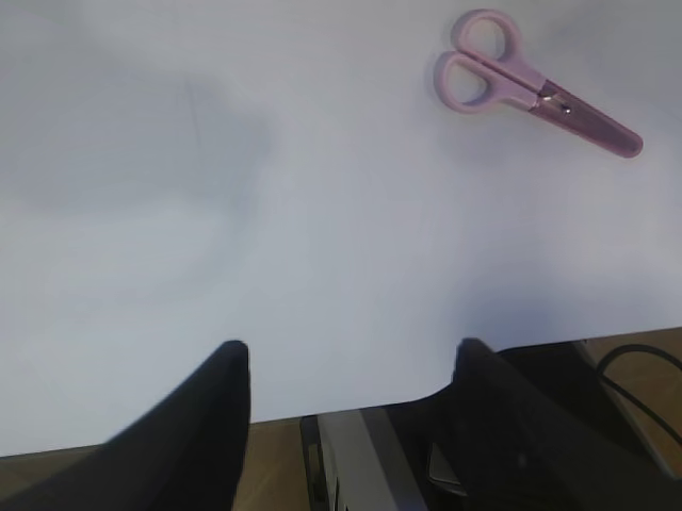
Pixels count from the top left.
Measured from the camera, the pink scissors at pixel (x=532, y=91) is twenty-eight centimetres away.
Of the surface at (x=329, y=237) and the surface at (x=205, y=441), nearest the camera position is the surface at (x=205, y=441).
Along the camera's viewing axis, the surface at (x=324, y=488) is ninety-one centimetres out.
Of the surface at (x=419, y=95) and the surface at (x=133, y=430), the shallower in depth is the surface at (x=133, y=430).
